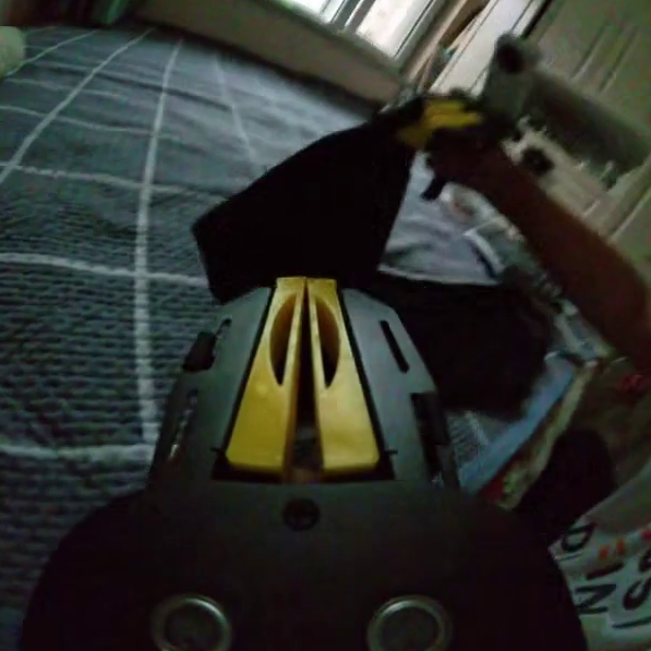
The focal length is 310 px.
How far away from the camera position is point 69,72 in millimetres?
595

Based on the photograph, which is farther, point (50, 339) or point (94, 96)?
point (94, 96)

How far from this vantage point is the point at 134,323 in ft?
1.177

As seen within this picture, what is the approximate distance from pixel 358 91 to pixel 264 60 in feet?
3.611

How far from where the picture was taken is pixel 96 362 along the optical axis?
11.82 inches

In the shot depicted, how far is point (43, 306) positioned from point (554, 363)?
1764 mm

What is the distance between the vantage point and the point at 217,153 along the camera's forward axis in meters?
0.742

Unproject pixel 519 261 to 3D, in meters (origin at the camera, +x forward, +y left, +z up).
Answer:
(1.359, -0.981, 0.291)

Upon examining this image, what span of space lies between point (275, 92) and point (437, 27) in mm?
2622

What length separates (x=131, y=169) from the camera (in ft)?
1.710

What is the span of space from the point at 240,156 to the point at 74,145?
1.553 feet

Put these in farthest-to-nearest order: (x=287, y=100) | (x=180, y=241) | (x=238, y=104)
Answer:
(x=287, y=100) > (x=238, y=104) > (x=180, y=241)

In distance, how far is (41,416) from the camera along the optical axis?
0.754ft

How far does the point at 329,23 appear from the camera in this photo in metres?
2.143

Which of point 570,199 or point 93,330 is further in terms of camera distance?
point 570,199

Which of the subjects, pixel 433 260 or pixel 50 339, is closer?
pixel 50 339

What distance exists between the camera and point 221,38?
180.3cm

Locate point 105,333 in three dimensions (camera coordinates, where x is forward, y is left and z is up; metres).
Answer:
(0.326, 0.274, -0.018)

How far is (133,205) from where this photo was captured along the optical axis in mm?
473

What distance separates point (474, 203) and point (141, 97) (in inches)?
73.64

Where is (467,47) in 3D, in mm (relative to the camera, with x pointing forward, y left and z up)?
(2210, -1605, 2863)

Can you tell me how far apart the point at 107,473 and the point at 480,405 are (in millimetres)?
738

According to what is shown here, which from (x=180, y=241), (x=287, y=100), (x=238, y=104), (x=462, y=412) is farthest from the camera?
(x=287, y=100)
